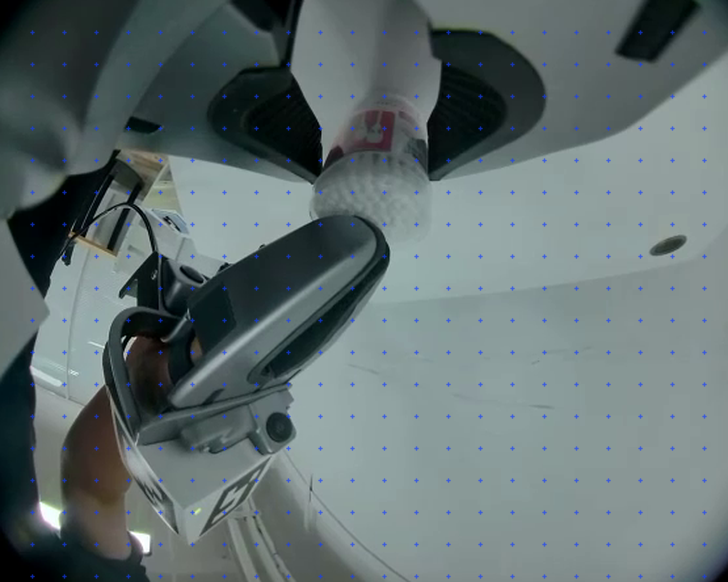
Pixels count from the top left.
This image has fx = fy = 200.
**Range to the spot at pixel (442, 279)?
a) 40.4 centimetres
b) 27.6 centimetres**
a

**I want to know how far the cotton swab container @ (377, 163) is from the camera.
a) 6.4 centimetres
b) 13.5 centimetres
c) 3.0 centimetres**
a

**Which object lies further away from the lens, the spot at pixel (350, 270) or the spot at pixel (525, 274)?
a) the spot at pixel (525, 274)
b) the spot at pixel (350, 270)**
a

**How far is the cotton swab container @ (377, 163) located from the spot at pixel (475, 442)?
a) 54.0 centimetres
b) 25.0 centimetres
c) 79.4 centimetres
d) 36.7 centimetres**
c

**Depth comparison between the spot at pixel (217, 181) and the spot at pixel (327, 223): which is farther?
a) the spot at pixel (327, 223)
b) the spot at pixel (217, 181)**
b

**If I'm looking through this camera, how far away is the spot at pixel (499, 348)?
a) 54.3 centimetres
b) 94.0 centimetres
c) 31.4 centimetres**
a

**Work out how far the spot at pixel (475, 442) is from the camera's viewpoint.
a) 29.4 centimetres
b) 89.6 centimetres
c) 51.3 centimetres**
c

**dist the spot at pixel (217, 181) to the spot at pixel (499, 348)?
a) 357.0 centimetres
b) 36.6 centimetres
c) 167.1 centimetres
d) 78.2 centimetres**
d

